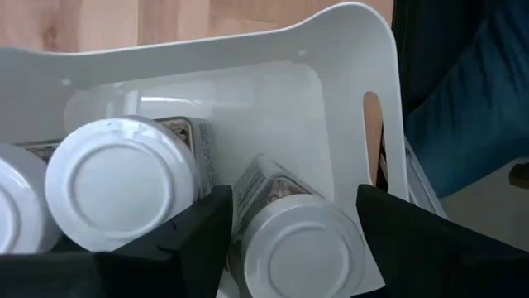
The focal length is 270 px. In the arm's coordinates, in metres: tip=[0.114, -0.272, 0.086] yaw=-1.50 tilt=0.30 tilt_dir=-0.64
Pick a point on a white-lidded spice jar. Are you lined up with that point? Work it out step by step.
White-lidded spice jar: at (296, 257)
Spot straight below the gripper: (291, 198)
Error right in the picture: about -0.005 m
Error up in the picture: about -0.014 m
Picture right, in the arm's axes = (cos(yaw), sin(yaw)) = (cos(-1.50), sin(-1.50)) = (0.071, -0.997)
Picture up, in the arm's axes = (-sin(yaw), cos(yaw)) = (0.997, 0.071)
Move = error right * picture right + error up * picture up = -0.005 * (0.071, -0.997) + (-0.014) * (0.997, 0.071) = (-0.014, 0.004) m
New position = tip + move = (0.114, -0.272) + (-0.014, 0.004) = (0.100, -0.268) m
Distance to move = sqrt((-0.014)^2 + 0.004^2) = 0.015 m
Lined up (within 0.02 m)? 0.015 < 0.02, so yes
